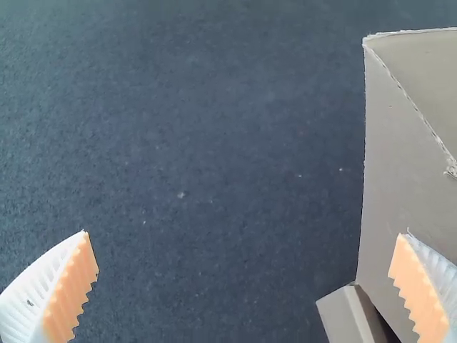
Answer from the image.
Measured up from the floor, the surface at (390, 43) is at 8 inches.
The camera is 11 inches above the floor.
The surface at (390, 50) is 8 inches above the floor.
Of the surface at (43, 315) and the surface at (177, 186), the surface at (43, 315) is higher.
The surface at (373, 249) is 5 inches above the floor.
